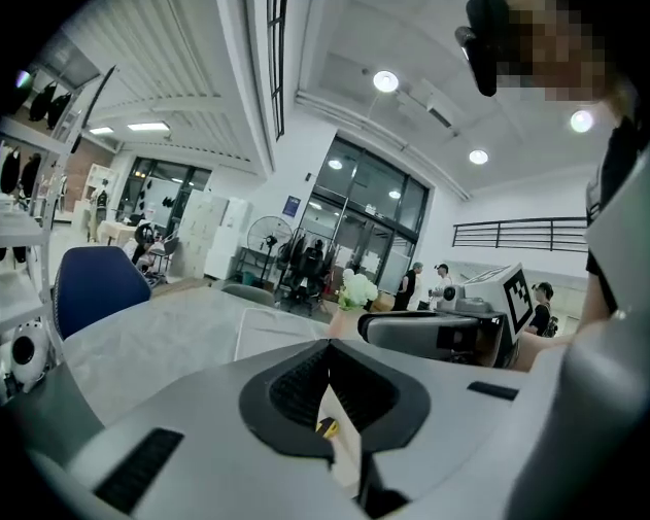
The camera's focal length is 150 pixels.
- depth at the surface at 430,264: 4.30 m.
- the surface at 449,199 vs the surface at 200,164 farther: The surface at 449,199.
- depth reading for the blue wall sign near 293,206: 3.47 m.
- the surface at 308,161 camera distance: 3.47 m.
- distance from camera to the surface at 214,337: 0.37 m.
- the surface at 428,270 observed depth: 4.30 m.
- the surface at 397,144 z-depth: 3.54 m.
